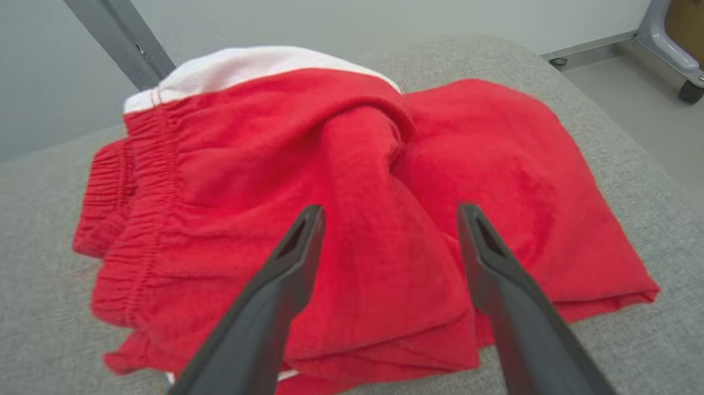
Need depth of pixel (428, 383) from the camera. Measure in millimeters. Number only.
135
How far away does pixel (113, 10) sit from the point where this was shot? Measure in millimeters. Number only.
458
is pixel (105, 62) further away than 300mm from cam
yep
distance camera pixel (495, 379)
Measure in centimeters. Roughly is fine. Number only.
13
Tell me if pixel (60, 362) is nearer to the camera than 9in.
yep
